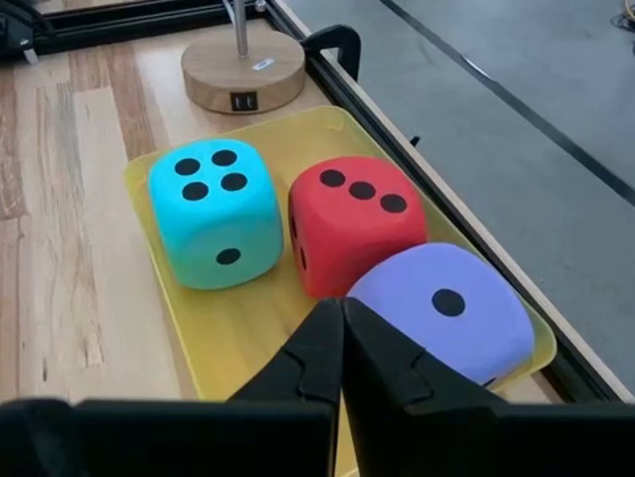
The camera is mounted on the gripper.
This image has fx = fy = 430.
(1) Quick one: how much further out is point (x=382, y=65) than point (x=294, y=386)?
Solution: 2128 mm
(2) quick check: point (x=516, y=207) or point (x=602, y=21) closer to cam?
Solution: point (x=516, y=207)
(3) I'm checking: point (x=367, y=266) further than 200 mm from the camera? True or false?
Solution: true
